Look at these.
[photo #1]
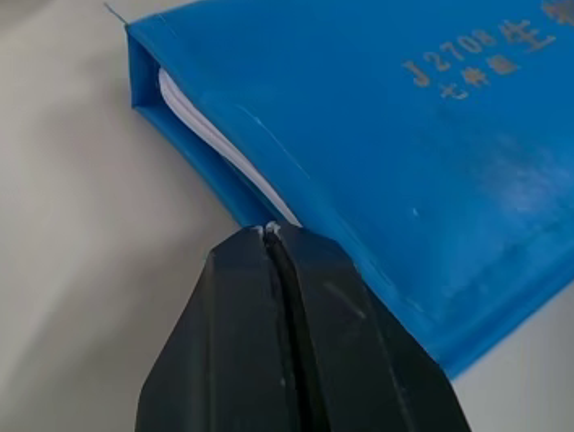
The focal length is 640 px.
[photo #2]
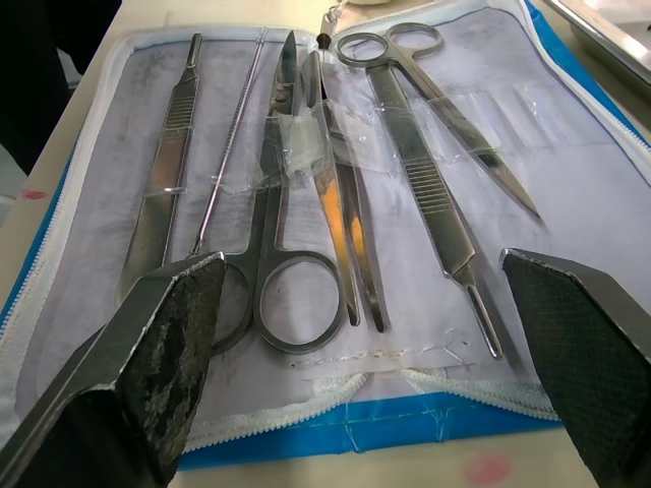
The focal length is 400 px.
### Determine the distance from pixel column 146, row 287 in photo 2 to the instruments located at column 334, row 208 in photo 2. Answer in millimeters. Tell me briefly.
The distance is about 57 mm.

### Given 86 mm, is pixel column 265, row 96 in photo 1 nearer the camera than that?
no

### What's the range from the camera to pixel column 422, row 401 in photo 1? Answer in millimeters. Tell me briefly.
Depth: 65 mm.

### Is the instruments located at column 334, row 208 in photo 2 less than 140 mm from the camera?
yes

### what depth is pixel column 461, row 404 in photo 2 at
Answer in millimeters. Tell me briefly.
Estimated at 81 mm.

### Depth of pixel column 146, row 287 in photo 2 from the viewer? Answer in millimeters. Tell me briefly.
That's 70 mm.

